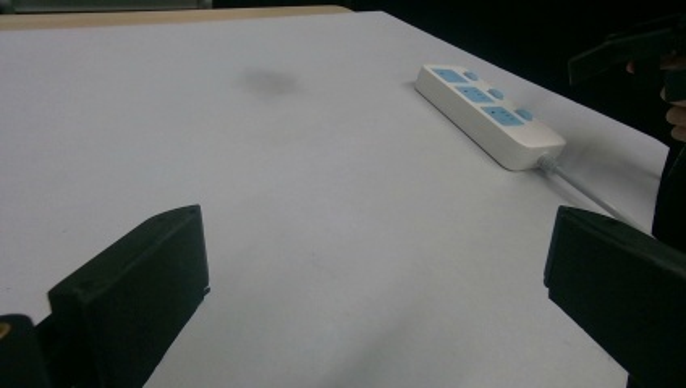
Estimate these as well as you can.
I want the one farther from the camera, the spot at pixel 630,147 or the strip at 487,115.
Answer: spot at pixel 630,147
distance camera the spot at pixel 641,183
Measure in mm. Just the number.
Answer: 369
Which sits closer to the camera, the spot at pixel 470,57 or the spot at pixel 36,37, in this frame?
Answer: spot at pixel 36,37
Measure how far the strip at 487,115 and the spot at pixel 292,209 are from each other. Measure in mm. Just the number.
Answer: 221
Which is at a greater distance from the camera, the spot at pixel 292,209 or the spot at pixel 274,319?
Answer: spot at pixel 292,209
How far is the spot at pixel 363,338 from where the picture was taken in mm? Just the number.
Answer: 173
